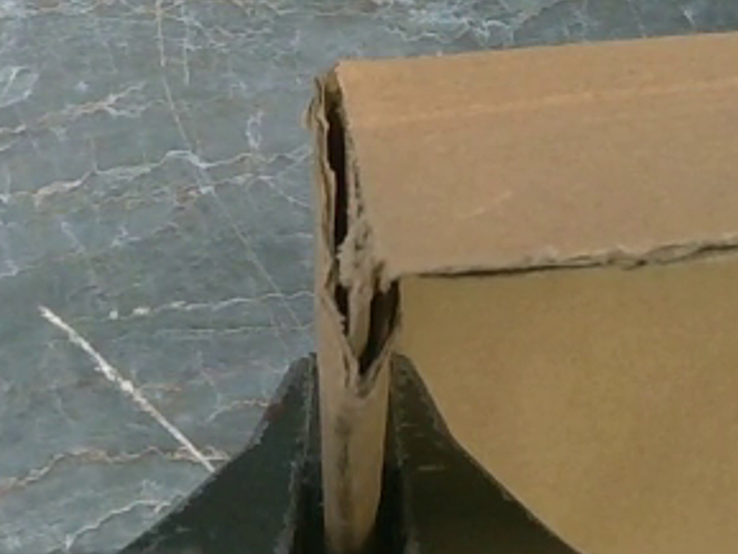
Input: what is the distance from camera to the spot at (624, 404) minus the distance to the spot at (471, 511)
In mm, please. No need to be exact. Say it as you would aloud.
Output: Eighty millimetres
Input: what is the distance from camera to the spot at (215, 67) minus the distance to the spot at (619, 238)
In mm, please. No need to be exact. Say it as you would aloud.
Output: One hundred ninety-nine millimetres
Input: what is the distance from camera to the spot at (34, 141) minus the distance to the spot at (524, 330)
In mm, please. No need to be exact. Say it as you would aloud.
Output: One hundred eighteen millimetres
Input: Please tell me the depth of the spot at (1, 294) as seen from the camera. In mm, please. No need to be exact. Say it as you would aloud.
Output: Two hundred sixty-four millimetres
